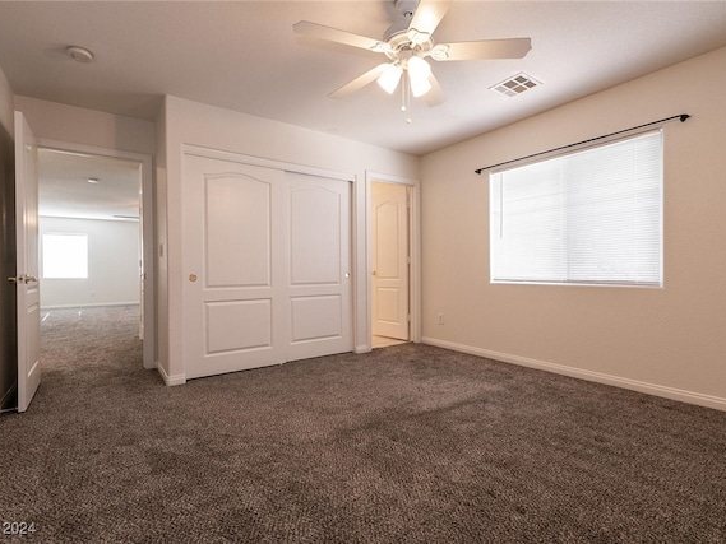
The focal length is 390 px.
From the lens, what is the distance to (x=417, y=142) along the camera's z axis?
4.61 m

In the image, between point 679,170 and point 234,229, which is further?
point 234,229

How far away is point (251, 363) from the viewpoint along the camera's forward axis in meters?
3.86

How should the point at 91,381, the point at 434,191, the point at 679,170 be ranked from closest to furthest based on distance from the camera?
the point at 679,170 < the point at 91,381 < the point at 434,191

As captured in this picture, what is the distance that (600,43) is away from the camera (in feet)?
8.40

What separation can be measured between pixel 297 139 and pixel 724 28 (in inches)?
137

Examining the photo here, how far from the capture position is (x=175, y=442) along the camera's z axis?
7.29 feet

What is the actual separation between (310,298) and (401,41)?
2.80m

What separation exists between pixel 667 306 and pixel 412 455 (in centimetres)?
234

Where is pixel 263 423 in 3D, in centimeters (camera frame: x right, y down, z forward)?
(-64, 98, 250)

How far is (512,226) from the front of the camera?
13.6 ft

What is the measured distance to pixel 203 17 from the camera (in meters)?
2.34

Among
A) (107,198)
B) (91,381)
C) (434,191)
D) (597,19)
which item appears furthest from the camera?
(107,198)

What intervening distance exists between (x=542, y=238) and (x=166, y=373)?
12.4 feet

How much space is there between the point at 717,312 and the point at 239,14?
371 centimetres

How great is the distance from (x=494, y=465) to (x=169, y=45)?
326 cm

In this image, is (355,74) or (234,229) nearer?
(355,74)

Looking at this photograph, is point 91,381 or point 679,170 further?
point 91,381

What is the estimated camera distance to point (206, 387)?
3277 millimetres

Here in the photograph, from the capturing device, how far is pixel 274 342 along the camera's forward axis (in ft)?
13.2

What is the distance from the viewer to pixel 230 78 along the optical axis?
3.09 metres

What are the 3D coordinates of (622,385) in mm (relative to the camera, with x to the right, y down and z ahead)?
(2150, 942, 3141)

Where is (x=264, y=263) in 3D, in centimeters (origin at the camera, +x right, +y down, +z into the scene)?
(-100, -9, 395)
